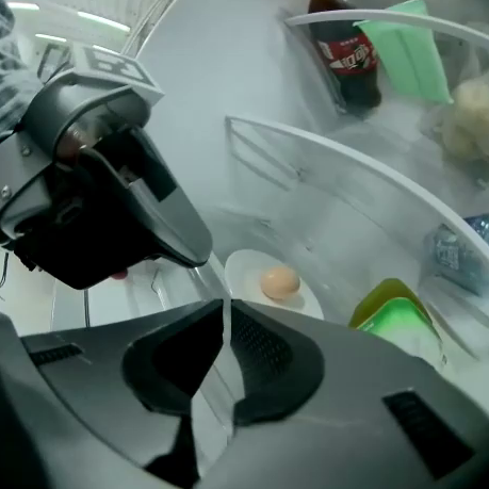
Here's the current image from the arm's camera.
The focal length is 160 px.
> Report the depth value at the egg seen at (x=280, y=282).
190 millimeters
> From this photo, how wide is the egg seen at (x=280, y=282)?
50 millimeters
